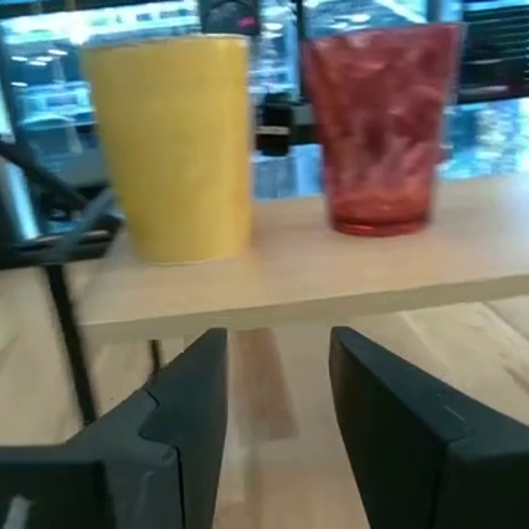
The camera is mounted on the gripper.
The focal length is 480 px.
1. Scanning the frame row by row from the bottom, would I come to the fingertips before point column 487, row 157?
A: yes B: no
A
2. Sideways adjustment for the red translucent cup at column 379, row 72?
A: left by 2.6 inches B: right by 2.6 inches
B
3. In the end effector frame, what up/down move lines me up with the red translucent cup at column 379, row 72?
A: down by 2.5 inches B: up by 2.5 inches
B
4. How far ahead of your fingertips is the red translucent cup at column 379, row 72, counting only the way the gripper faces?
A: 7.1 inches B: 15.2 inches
A
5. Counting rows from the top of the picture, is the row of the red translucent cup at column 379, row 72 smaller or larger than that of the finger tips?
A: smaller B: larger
A
